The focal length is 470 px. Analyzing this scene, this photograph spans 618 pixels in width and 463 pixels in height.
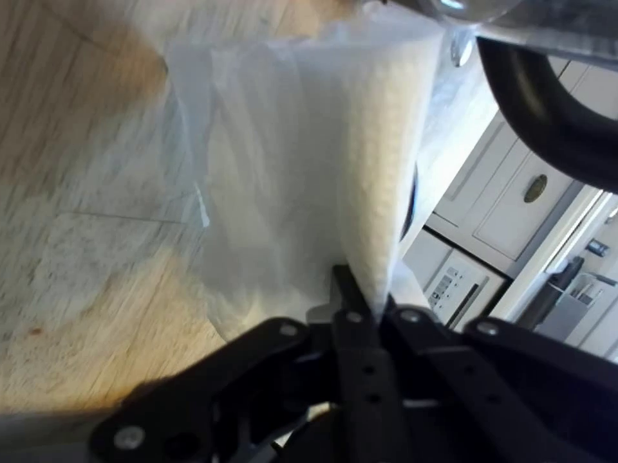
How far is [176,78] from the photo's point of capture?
17.2cm

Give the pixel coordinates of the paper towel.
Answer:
(280, 181)

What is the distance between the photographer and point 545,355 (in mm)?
113

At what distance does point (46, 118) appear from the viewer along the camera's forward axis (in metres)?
0.151

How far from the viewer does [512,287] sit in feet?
3.683

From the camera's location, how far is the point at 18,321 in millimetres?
187

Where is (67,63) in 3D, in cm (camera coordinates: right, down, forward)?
(-7.8, -5.4, 14.7)

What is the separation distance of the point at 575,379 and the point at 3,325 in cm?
19.6

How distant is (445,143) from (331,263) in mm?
259

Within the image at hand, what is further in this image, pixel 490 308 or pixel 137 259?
pixel 490 308

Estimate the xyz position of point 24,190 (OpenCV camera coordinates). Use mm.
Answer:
(-100, -15, 159)

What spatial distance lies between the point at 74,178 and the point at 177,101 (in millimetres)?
50

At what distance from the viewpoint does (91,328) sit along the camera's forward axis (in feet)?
0.718

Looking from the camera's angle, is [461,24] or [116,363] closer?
[461,24]

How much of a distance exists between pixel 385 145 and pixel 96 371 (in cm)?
19.6

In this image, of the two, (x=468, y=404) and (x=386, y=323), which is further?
(x=386, y=323)

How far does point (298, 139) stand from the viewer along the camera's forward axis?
0.150 meters

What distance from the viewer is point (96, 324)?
0.724 ft
